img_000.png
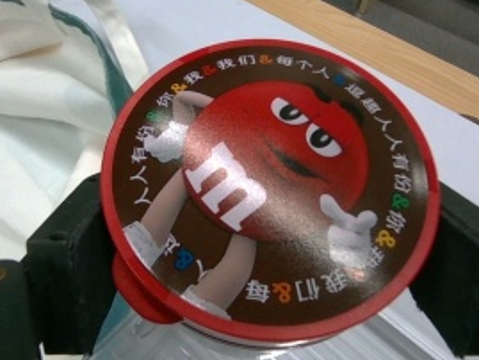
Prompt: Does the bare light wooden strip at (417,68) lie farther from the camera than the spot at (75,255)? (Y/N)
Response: Y

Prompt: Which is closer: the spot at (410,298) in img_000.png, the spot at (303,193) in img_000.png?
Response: the spot at (303,193) in img_000.png

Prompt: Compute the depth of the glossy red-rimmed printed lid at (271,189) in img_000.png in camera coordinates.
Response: 7.9 centimetres

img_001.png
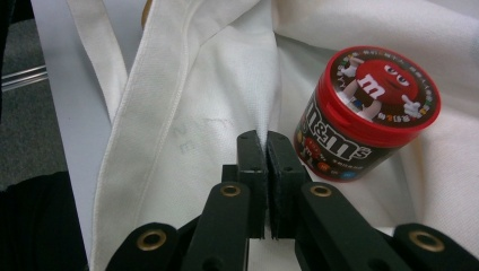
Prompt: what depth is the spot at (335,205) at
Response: 6.4 centimetres

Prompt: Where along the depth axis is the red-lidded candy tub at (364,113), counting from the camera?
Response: 12.5 centimetres

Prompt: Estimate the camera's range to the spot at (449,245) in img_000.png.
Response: 7.8 centimetres

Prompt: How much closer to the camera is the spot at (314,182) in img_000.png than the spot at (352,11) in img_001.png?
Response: 10.0 centimetres

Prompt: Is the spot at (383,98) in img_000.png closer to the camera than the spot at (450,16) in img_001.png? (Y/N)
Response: Y

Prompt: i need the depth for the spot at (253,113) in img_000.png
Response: 8.6 centimetres

